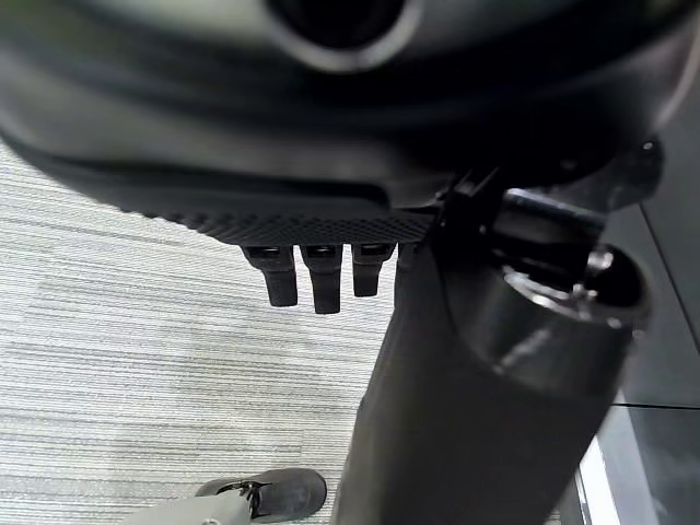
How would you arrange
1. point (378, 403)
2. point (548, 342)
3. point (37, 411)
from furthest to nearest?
1. point (37, 411)
2. point (378, 403)
3. point (548, 342)

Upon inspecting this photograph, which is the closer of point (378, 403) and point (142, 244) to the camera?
point (378, 403)

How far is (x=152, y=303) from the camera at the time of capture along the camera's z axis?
0.559 metres

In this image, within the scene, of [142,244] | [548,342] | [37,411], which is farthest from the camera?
[142,244]

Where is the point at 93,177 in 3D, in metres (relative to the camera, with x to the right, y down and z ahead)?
(-0.050, -0.018, 0.061)

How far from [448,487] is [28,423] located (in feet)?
2.168

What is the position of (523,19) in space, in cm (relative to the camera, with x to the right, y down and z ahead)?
(2.0, -3.3, 4.3)

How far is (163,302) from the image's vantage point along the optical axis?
562 mm

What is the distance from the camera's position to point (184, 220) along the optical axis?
3.03 inches

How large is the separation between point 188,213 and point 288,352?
53.8 centimetres

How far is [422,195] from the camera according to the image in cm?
7.0

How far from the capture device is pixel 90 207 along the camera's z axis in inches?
23.62

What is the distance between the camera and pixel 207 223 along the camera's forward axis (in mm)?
79

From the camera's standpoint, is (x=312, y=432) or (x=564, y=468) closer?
(x=564, y=468)

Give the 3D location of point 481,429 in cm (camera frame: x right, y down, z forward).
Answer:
(2.7, 3.6, 7.8)

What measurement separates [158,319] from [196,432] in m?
0.191

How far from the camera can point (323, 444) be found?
541 mm

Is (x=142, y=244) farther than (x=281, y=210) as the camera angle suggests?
Yes

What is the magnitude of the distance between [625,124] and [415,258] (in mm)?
47

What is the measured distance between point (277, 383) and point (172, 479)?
0.192 metres

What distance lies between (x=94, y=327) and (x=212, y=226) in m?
0.606

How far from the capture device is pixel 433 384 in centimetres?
8.1

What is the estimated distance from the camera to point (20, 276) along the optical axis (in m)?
0.533
